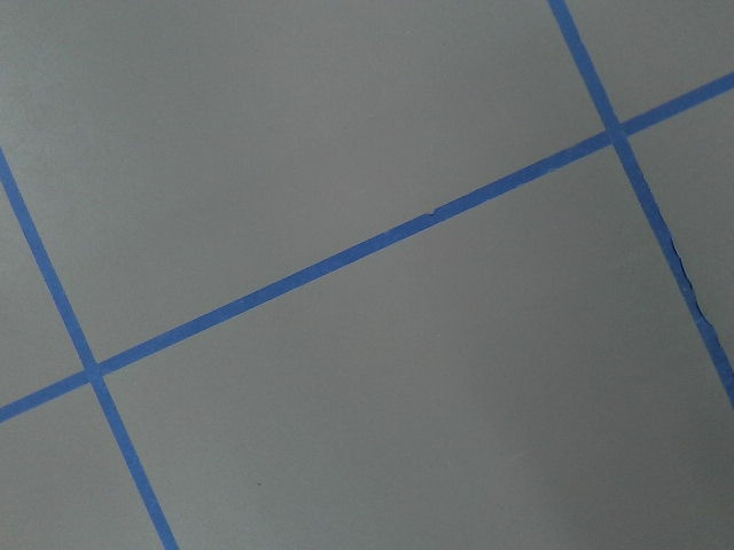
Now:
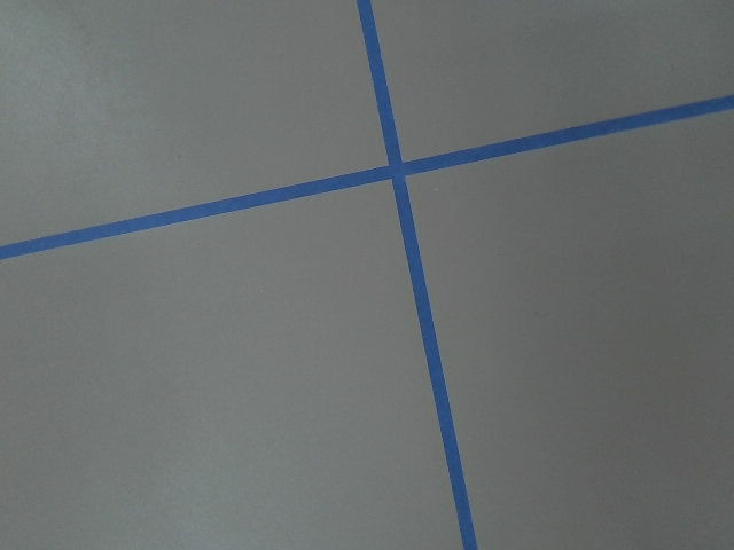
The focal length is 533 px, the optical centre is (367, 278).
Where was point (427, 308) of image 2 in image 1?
[155, 501]
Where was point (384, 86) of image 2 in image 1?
[62, 292]
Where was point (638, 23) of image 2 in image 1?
[288, 177]
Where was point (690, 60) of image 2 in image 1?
[347, 202]
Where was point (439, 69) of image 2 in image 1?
[110, 264]
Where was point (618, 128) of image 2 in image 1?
[294, 286]
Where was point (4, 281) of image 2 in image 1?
out of view
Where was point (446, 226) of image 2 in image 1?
[153, 417]
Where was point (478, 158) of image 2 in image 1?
[168, 344]
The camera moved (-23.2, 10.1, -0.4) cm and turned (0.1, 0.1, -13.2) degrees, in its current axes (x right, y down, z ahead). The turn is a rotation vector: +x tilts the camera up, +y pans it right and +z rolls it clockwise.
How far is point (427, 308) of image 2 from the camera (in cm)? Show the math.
Same point in image 1: (155, 501)
Lens distortion: small
Without the rotation = (155, 501) rotated by (-0.1, -0.1, 13.2) degrees = (108, 448)
Shift in x = 108 - 427 = -319 px
Pixels from centre = 108 - 367 = -259 px
Depth = (focal length * move right - pixels from centre * move ahead) / shift = (533 * (-23.2) - (-259) * (-0.4)) / (-319) = (-12365.6 - 103.6) / (-319) = -12469.2 / (-319) = 39.1 cm
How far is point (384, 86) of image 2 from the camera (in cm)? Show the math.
Same point in image 1: (62, 292)
Lens distortion: small
Without the rotation = (62, 292) rotated by (-0.1, -0.1, 13.2) degrees = (66, 223)
Shift in x = 66 - 384 = -318 px
Pixels from centre = 66 - 367 = -301 px
Depth = (focal length * move right - pixels from centre * move ahead) / shift = (533 * (-23.2) - (-301) * (-0.4)) / (-318) = (-12365.6 - 120.4) / (-318) = -12486 / (-318) = 39.3 cm
